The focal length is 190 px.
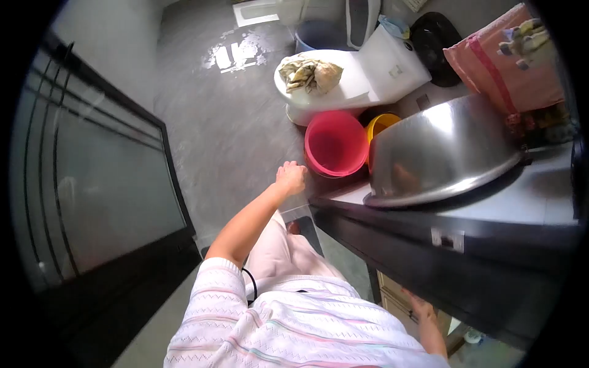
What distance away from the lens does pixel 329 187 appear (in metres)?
1.331

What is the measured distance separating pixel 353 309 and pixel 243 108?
3.979 ft

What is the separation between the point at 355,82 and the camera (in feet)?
2.689

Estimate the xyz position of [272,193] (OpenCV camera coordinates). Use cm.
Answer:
(-5.6, 3.5, 40.8)

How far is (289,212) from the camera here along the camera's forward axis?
1.164 m

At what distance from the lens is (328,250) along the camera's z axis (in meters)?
1.261

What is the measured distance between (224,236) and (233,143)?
0.931 metres

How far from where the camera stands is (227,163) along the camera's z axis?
3.710 ft

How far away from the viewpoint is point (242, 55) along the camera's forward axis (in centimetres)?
204.2

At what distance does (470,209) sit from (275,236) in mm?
568

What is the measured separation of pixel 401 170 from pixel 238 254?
0.452 metres

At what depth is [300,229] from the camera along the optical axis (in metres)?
1.140

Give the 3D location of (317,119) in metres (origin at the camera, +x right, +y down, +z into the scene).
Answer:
(0.100, -0.286, 0.902)

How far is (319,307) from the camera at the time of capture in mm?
226

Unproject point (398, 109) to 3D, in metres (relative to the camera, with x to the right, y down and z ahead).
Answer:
(0.608, -0.414, 0.974)

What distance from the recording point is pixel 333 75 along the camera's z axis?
0.692 metres
